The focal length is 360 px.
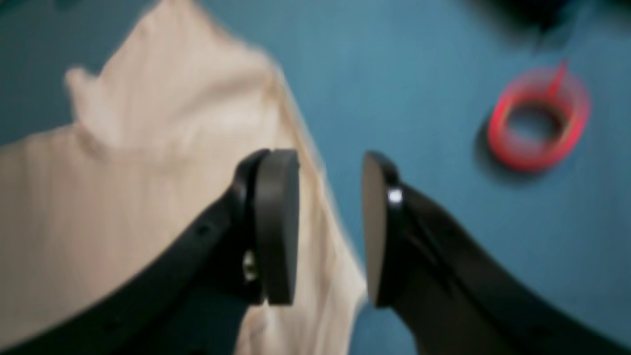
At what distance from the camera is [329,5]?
29.2 cm

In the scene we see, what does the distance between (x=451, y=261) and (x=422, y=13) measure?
0.786ft

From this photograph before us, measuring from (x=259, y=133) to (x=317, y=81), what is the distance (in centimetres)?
6.0

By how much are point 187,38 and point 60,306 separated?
26.4cm

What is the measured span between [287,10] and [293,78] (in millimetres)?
65

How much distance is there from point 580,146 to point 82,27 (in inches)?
18.65

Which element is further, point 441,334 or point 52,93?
point 52,93

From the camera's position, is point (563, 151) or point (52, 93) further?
point (52, 93)

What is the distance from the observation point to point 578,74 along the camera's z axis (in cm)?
21.3

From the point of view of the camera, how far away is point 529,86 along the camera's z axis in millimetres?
211

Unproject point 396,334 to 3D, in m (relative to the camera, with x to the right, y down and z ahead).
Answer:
(0.050, 0.097, 0.216)

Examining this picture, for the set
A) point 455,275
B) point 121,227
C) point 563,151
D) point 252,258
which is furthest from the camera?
point 121,227

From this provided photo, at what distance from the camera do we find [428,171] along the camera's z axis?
0.23 metres

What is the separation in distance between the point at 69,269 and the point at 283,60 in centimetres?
26.4

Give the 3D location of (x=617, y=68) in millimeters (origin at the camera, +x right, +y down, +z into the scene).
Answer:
(176, -64, 206)

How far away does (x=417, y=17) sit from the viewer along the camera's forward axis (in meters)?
0.26

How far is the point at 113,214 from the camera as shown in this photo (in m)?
0.32

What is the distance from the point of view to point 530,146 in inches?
8.31

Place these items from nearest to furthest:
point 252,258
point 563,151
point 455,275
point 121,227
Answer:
point 455,275 → point 252,258 → point 563,151 → point 121,227

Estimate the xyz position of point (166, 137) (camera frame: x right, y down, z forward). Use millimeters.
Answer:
(-130, -35, 321)

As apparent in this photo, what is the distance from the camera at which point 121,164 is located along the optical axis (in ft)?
1.09

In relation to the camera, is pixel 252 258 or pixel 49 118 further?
pixel 49 118

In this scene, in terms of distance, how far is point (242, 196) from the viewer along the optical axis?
0.09 m
